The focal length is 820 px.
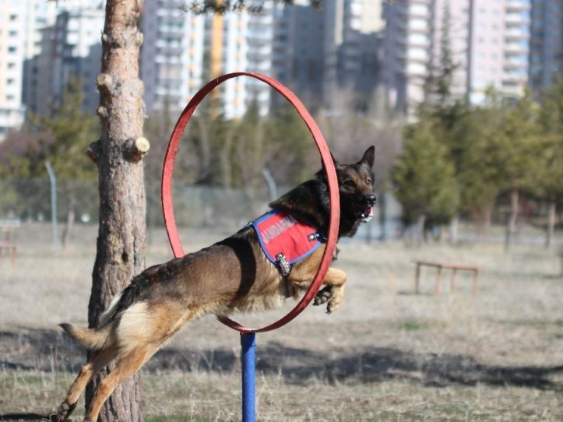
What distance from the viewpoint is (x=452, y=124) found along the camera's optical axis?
4528 centimetres

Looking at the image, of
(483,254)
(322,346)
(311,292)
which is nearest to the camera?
(311,292)

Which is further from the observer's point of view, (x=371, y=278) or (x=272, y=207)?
(x=371, y=278)

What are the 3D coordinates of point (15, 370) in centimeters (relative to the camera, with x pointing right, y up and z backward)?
(-325, -195, -993)

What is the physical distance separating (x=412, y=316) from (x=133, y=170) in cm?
947

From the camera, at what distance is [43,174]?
117 feet

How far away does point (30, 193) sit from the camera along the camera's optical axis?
32.5 m

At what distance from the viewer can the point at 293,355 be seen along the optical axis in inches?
467

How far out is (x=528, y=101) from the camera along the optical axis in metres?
44.6

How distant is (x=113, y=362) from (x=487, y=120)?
4799cm

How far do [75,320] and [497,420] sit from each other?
8.15 m

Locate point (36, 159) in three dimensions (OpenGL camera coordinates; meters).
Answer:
(-10.68, 2.26, -35.50)

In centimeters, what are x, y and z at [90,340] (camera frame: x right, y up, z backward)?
(-139, -95, -594)

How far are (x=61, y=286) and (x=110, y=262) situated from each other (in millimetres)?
11599

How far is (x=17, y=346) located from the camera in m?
11.5

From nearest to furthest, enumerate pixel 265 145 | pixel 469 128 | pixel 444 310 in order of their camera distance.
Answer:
pixel 444 310
pixel 469 128
pixel 265 145

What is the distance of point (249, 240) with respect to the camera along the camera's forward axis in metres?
6.41

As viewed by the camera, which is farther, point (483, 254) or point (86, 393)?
point (483, 254)

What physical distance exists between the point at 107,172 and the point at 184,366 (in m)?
4.36

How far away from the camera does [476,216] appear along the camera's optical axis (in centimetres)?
4469

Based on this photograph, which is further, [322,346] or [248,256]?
[322,346]

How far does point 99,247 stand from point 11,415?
1.86 meters

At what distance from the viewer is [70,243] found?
102 ft
